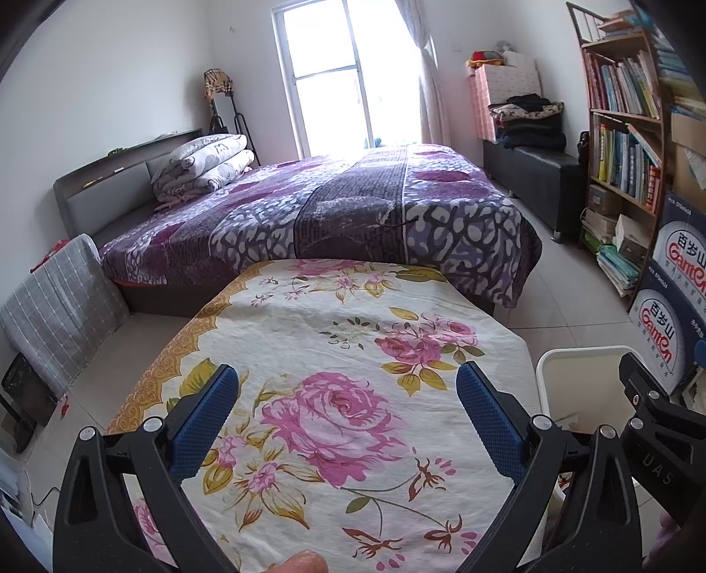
which of the spot at [203, 221] and the bin at [574, 366] does the camera see from farther away
[a] the spot at [203, 221]
[b] the bin at [574, 366]
Answer: a
which of the spot at [307, 480] and the spot at [396, 362] does the camera see from farther away
[a] the spot at [396, 362]
[b] the spot at [307, 480]
Answer: a
which of the spot at [154, 141] and the spot at [330, 143] does the camera see from farther away
[a] the spot at [154, 141]
[b] the spot at [330, 143]
Answer: b
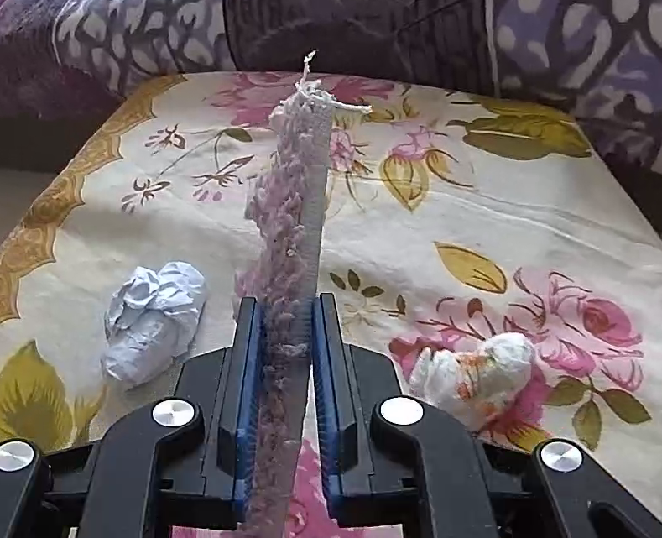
which of the long pinkish-purple knitted strip at [287, 218] and the spot at [477, 274] does the camera see from farther away
[a] the spot at [477, 274]
[b] the long pinkish-purple knitted strip at [287, 218]
Answer: a
which of the spot at [199, 57] and the spot at [27, 76] does the camera see from farther away
[a] the spot at [27, 76]
[b] the spot at [199, 57]
Answer: a
which of the spot at [586, 376] and the spot at [513, 120] does the camera see from farther away
[a] the spot at [586, 376]
[b] the spot at [513, 120]
Answer: b
